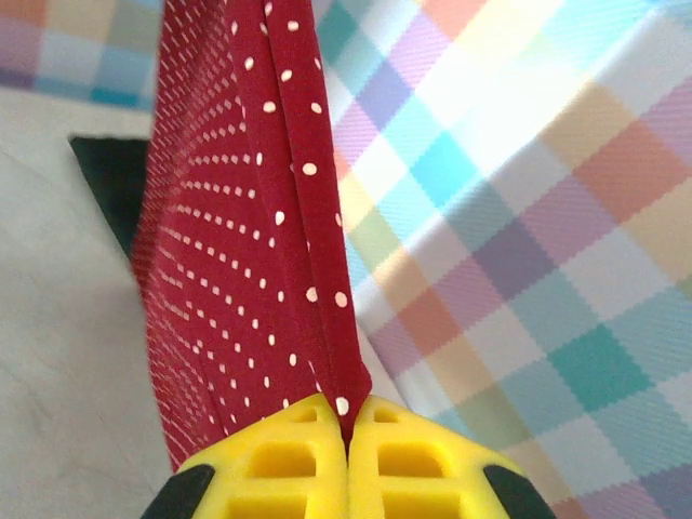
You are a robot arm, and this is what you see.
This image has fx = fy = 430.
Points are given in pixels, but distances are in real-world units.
Based on this photo, what's the distance between the spot at [665, 205] and the spot at [355, 45]? A rough figure will do.
0.54 m

Based on this photo, what's the distance between the spot at [135, 302] and the spot at [45, 440]? A rough figure will do.
0.19 m

Based on this photo, what's the distance between the spot at [594, 203] and the spot at [643, 82]? A rough figure will do.
0.14 m

What's the distance from my viewpoint to the spot at [665, 205]? A rough figure will do.
0.48 m

How far away does the spot at [494, 458] sit from the point where this was shot? A rough figure will do.
0.06 m

camera to the spot at [355, 45] distance pls
A rough figure will do.
0.75 m

